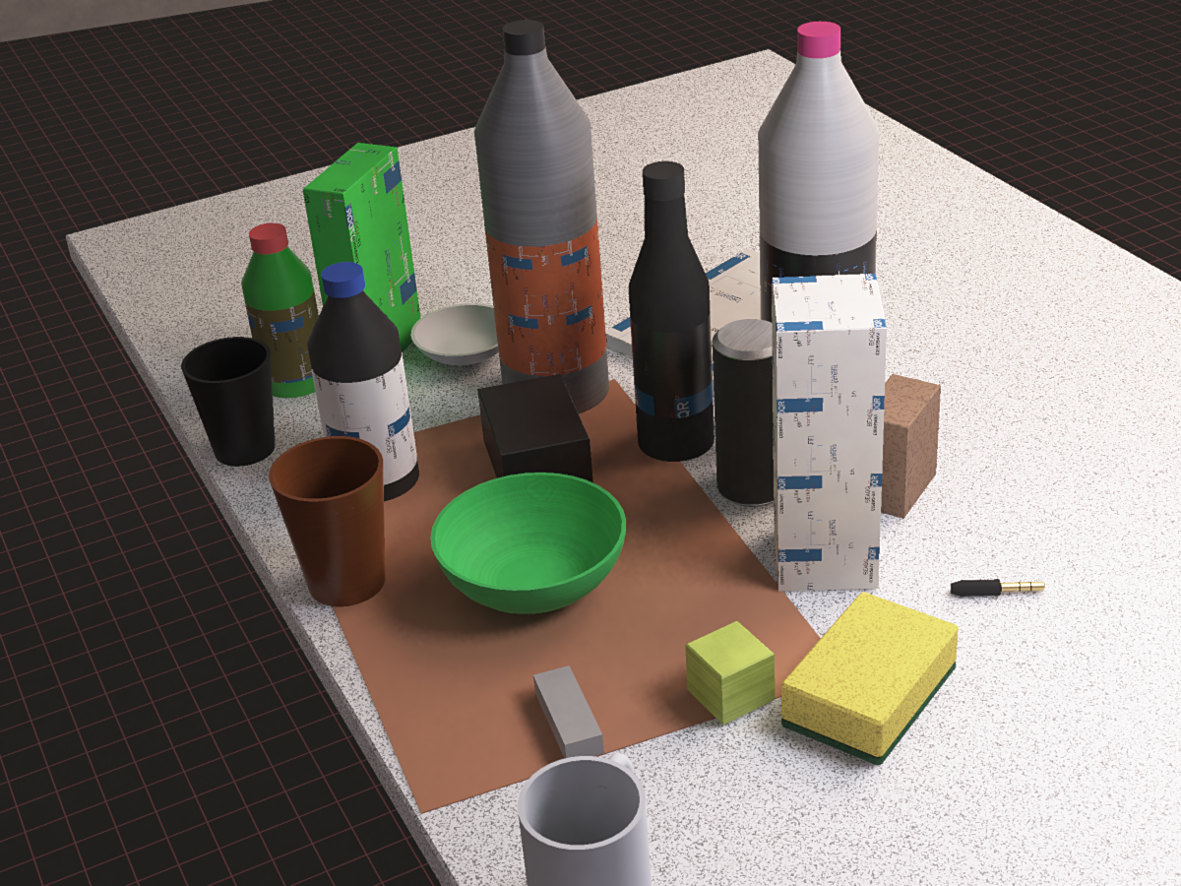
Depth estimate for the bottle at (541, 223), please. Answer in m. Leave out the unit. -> 1.31
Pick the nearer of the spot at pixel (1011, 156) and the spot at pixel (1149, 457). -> spot at pixel (1149, 457)
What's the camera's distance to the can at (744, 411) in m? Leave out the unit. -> 1.24
